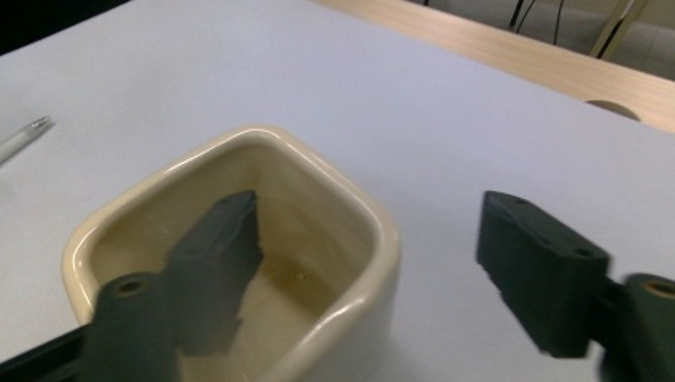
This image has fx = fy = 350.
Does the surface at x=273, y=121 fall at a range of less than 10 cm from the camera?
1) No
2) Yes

1

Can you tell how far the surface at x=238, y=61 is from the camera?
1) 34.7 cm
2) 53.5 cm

1

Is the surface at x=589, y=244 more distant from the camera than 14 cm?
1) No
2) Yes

1

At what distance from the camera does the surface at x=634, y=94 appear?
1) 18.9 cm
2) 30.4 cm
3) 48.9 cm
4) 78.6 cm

2

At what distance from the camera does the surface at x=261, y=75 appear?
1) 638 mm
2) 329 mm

2

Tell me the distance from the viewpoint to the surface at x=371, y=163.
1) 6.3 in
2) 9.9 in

2

